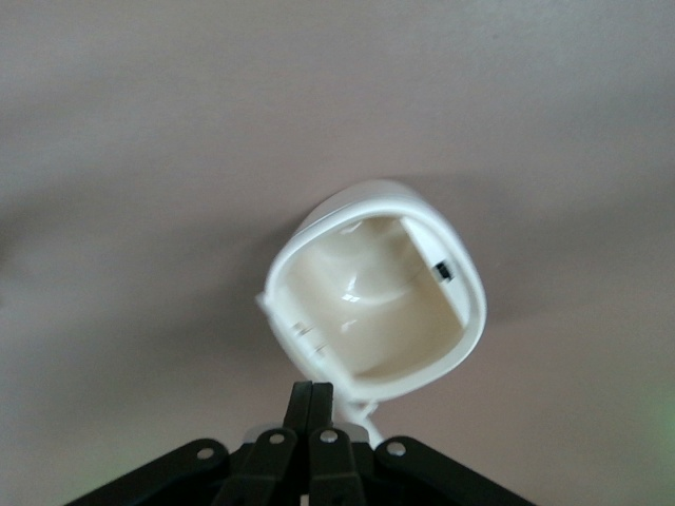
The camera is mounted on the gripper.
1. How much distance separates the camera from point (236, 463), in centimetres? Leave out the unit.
10.5
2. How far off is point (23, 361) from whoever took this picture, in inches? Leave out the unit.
17.0
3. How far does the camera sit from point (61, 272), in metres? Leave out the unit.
0.395
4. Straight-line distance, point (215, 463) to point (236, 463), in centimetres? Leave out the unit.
0.6
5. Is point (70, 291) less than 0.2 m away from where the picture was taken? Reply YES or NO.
NO
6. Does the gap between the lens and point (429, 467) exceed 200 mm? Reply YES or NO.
NO
